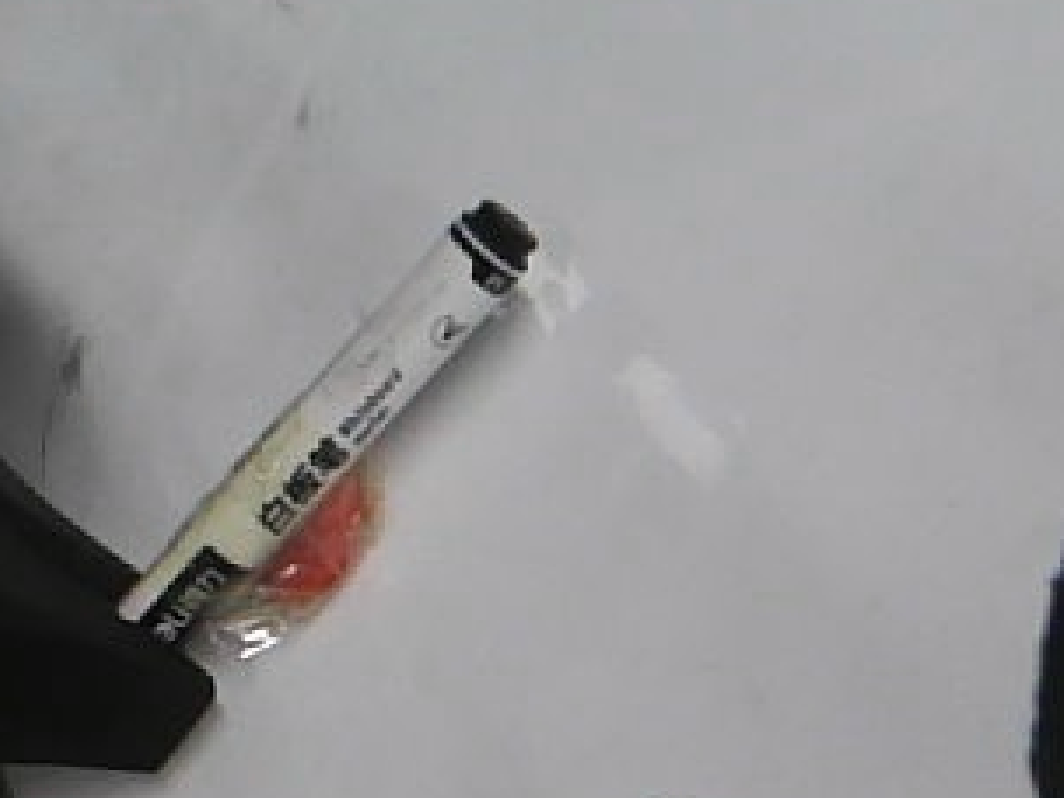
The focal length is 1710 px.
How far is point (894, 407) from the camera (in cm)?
27.1
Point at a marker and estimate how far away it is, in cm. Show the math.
Position in the image: (460, 281)
Edge pixels: (149, 626), (516, 222)
Size in pixels = sqrt((516 - 149)^2 + (626 - 222)^2) = 546 px
Physical size ≈ 9.6 cm
Depth = focal length * physical size / size in pixels = 1710 * 9.6 / 546 = 30.1 cm
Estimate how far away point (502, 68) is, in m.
0.34
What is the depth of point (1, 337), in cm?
38.3
